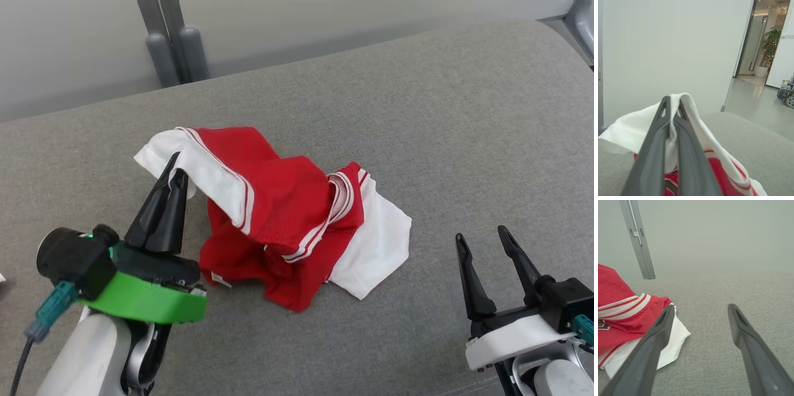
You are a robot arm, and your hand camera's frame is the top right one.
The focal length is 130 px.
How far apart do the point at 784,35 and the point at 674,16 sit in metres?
4.059

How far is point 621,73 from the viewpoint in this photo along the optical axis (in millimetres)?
551

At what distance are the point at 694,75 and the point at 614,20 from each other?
0.542m

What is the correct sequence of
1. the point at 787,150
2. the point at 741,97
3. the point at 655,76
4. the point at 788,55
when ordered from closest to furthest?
the point at 787,150 → the point at 655,76 → the point at 741,97 → the point at 788,55

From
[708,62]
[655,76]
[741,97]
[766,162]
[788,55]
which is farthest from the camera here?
[788,55]

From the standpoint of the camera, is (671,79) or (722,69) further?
(722,69)

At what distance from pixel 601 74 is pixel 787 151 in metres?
0.752

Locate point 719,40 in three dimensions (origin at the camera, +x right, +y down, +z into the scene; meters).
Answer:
(0.157, -0.390, 0.925)

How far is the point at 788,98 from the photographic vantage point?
2.585m

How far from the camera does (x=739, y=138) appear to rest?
497 mm

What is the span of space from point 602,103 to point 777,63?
171.19 inches

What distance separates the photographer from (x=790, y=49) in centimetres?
368.3

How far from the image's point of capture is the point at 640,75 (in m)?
0.618

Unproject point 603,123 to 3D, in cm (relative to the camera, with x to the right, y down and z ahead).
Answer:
(-44.4, 12.5, 56.8)

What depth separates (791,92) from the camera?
269.6 centimetres

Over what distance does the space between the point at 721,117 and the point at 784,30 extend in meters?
4.154

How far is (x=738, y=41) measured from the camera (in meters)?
1.066

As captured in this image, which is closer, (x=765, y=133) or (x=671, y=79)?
(x=765, y=133)

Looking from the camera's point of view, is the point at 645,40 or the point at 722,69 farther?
the point at 722,69

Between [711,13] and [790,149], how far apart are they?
2.522ft

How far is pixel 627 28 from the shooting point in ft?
1.667

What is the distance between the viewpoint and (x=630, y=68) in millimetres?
572

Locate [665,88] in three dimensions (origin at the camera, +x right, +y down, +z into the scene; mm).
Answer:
(-175, -54, 752)
